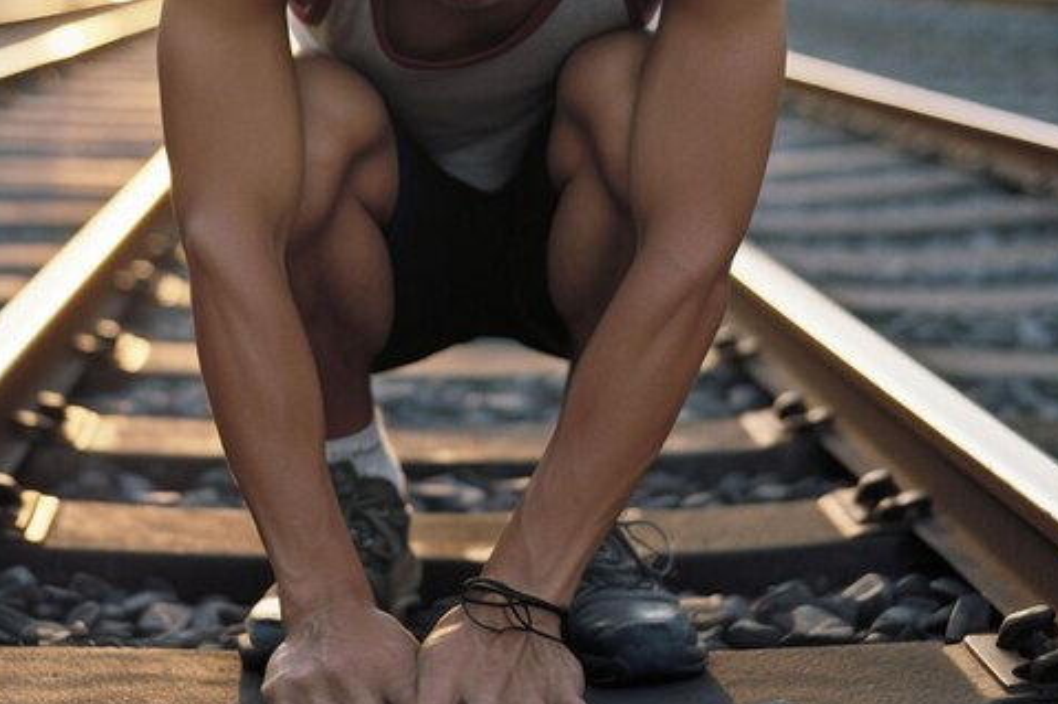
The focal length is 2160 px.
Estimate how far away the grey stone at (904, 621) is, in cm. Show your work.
Endpoints: (869, 638), (931, 611)
Real size ≈ 8.7 cm
Size in the image = √((931 - 869)² + (638 - 611)²) = 68 px
Distance = focal length · real size / size in the image = 2160 · 8.7 / 68 = 276.4 cm
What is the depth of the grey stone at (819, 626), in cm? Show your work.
Endpoints: (786, 633), (855, 632)
Real size ≈ 8.8 cm
Size in the image = √((855 - 786)² + (633 - 632)²) = 69 px
Distance = focal length · real size / size in the image = 2160 · 8.8 / 69 = 275.5 cm
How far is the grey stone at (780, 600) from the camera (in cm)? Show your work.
Endpoints: (755, 611), (809, 587)
Real size ≈ 8.0 cm
Size in the image = √((809 - 755)² + (611 - 587)²) = 59 px
Distance = focal length · real size / size in the image = 2160 · 8.0 / 59 = 292.9 cm
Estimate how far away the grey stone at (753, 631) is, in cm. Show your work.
Endpoints: (721, 633), (786, 633)
Real size ≈ 8.3 cm
Size in the image = 786 - 721 = 65 px
Distance = focal length · real size / size in the image = 2160 · 8.3 / 65 = 275.8 cm
